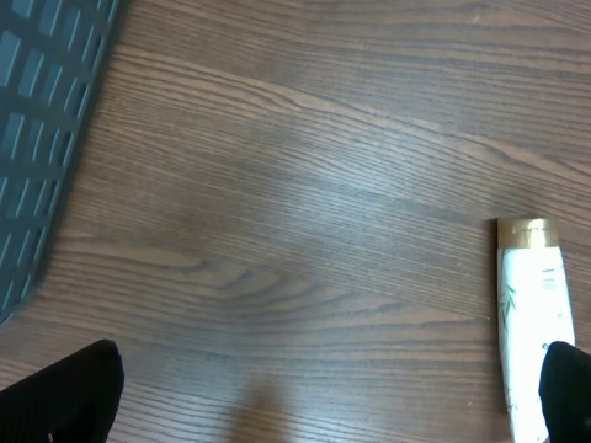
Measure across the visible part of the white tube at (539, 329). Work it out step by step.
Physical size ~ 6.1 cm
Edges: (499, 331), (572, 329)
Size in the image = sqrt((572 - 499)**2 + (331 - 329)**2) = 73 px
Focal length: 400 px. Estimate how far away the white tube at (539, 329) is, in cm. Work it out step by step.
Distance = focal length * physical size / size in the image = 400 * 6.1 / 73 = 33.4 cm
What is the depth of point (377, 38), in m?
0.350
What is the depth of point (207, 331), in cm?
34.7
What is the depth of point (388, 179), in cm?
35.6
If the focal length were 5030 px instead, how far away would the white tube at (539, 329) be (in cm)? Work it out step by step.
Distance = focal length * physical size / size in the image = 5030 * 6.1 / 73 = 420.3 cm
